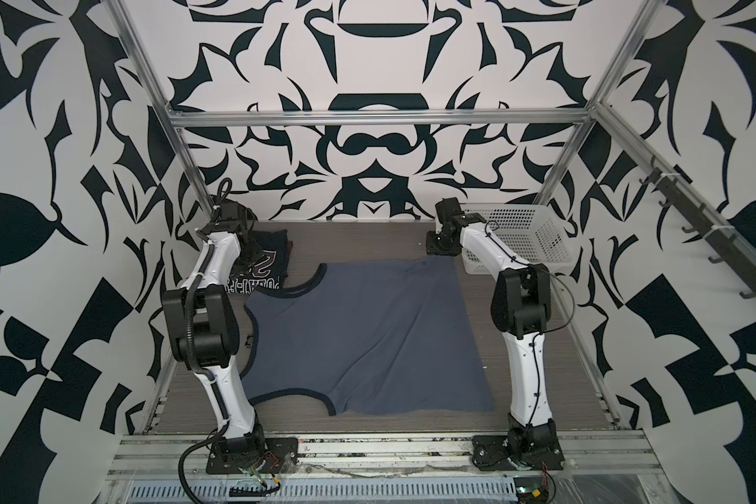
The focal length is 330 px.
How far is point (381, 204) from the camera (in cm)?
122.5
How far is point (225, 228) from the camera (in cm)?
69.4
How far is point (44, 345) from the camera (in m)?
0.59
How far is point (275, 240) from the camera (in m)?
1.12
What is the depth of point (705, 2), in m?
0.68
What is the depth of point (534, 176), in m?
1.14
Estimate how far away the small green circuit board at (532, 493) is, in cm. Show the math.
Real span ~ 7.2 cm
Endpoints: (515, 493), (550, 493)
Apparent span = 550 - 515 = 35 px
Depth = focal length * real span / apparent span = 330 * 7.2 / 35 = 67.9 cm
